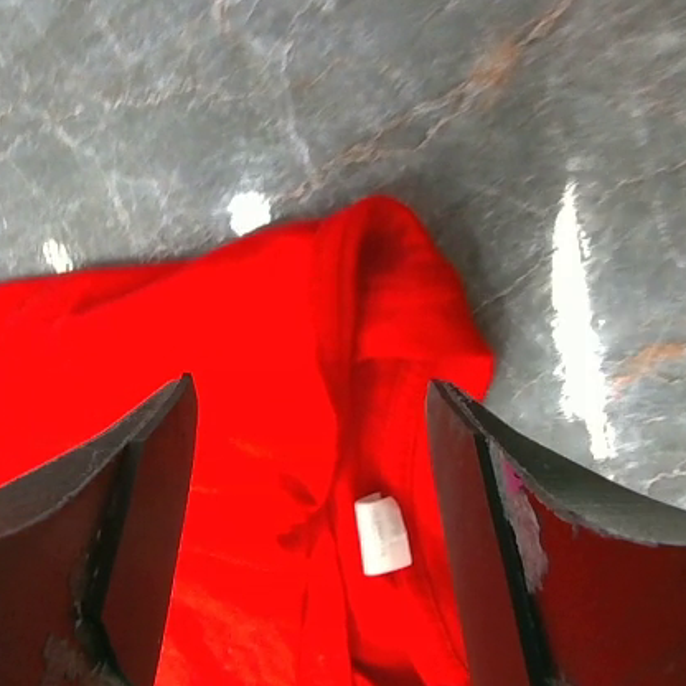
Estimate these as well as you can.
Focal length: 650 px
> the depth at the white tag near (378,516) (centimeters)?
Roughly 22.1 cm.
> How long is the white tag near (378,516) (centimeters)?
Roughly 2.7 cm.
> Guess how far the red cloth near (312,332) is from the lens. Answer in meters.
Roughly 0.200 m.
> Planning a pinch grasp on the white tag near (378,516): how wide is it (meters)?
Roughly 0.016 m.
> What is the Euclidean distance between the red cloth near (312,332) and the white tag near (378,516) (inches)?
Roughly 2.8 in.
